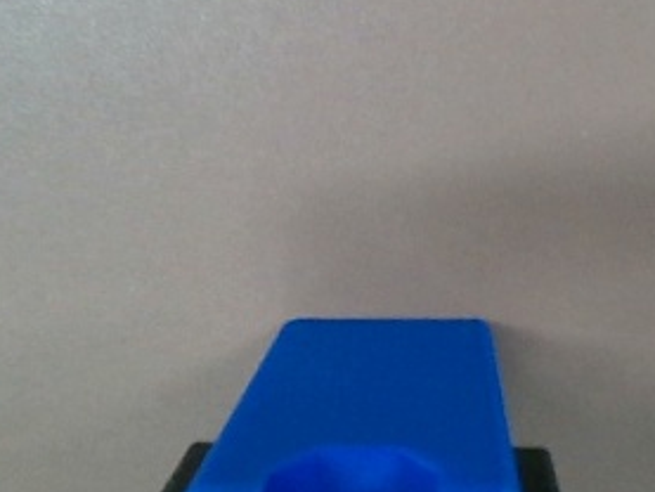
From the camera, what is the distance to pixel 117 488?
8.51 inches

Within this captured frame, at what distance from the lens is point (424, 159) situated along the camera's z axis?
7.58 inches

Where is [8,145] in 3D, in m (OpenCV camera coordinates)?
(-0.068, -0.022, 0.203)

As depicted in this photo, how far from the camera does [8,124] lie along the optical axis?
7.95 inches

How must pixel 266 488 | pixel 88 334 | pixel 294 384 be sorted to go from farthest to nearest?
pixel 88 334 → pixel 294 384 → pixel 266 488

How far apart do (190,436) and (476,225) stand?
79mm

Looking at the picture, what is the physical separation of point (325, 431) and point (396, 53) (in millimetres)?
84

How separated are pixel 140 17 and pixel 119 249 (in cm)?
5.0

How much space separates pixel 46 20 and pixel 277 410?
100mm

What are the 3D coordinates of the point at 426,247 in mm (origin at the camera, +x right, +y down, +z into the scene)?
(22, 0, 196)

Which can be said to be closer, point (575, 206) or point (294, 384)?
point (294, 384)

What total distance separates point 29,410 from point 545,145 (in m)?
0.13

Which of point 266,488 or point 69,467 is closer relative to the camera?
point 266,488

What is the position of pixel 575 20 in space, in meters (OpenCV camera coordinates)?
(0.052, -0.047, 0.182)

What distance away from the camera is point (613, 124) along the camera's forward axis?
0.610 ft

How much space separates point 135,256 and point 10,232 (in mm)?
28

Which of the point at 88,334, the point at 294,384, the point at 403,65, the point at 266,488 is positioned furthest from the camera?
the point at 88,334

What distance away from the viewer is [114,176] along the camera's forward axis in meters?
0.20

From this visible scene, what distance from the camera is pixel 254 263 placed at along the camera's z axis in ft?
0.66

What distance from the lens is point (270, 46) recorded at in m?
0.19

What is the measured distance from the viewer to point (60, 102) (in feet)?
0.66

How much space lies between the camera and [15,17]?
0.647 feet

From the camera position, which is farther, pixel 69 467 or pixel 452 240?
pixel 69 467
